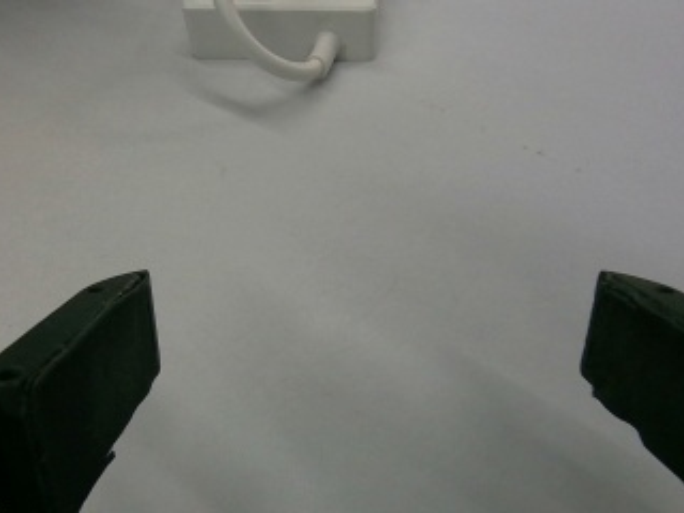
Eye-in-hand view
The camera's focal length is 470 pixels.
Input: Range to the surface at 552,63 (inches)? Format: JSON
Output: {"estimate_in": 8.2}
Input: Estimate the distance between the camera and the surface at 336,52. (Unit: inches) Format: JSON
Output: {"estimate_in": 8.0}
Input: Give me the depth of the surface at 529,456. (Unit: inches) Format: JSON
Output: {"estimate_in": 4.4}
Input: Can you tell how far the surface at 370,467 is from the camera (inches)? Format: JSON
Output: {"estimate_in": 4.4}
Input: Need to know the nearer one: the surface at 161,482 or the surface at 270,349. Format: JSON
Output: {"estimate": "surface at 161,482"}
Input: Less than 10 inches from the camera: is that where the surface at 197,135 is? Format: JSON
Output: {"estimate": true}
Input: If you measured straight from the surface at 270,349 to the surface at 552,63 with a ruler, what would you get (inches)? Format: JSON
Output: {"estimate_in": 7.0}
